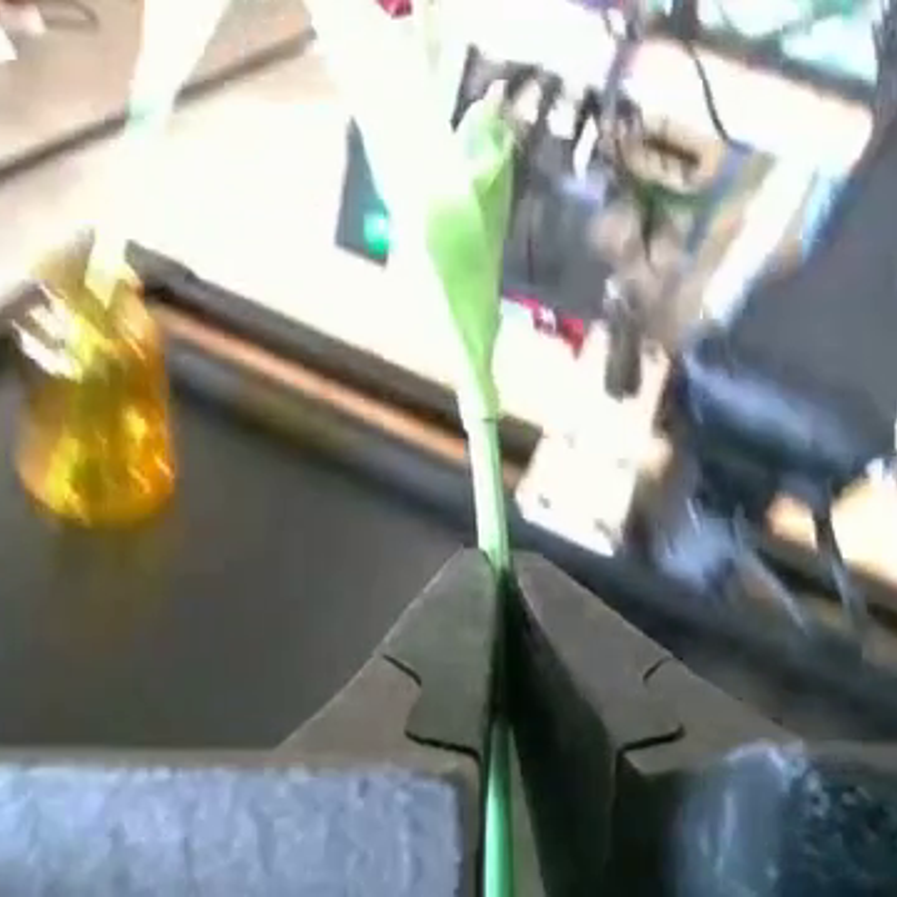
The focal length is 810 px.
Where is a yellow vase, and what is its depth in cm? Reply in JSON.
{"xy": [100, 397], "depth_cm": 32.3}
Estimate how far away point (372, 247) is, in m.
2.097
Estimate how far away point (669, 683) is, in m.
0.069
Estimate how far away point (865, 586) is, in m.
0.417
